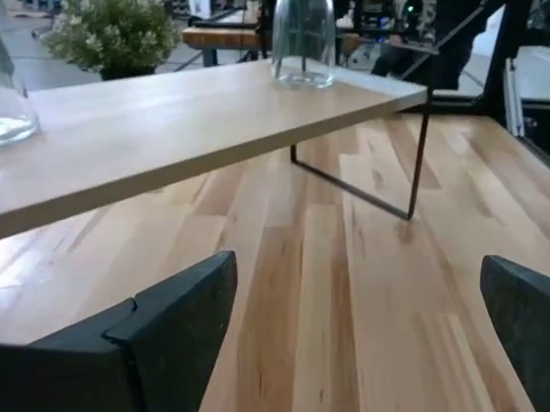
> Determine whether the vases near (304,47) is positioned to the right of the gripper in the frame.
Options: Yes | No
No
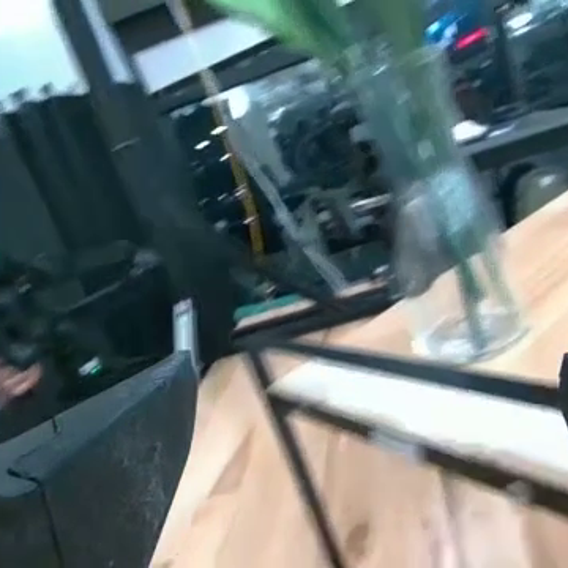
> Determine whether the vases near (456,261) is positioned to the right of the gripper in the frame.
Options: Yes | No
Yes
